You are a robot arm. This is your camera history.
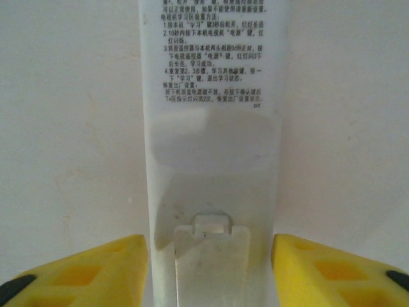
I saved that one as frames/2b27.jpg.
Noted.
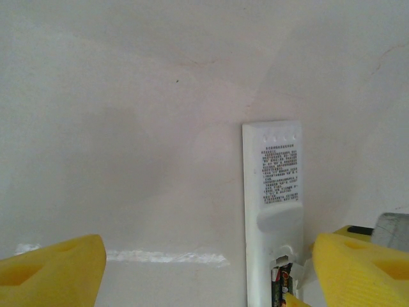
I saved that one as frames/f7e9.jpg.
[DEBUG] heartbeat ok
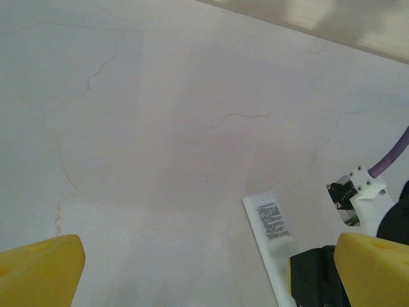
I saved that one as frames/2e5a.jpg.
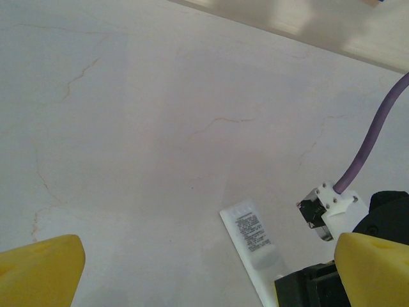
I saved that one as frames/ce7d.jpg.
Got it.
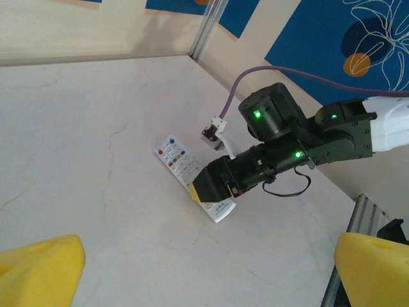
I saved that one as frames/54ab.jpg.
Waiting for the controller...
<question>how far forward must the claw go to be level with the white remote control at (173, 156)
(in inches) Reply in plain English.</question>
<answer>About 14.6 inches, forward only.</answer>
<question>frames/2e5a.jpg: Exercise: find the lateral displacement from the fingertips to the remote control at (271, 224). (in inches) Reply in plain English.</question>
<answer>Maybe 3.2 inches to the right.</answer>
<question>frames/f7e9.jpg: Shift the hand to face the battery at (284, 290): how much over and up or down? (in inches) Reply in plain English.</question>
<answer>2.4 inches to the right and 4.5 inches down to line up with the battery at (284, 290).</answer>
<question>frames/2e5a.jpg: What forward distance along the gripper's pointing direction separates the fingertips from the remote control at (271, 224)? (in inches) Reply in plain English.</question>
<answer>Close to 6.9 inches.</answer>
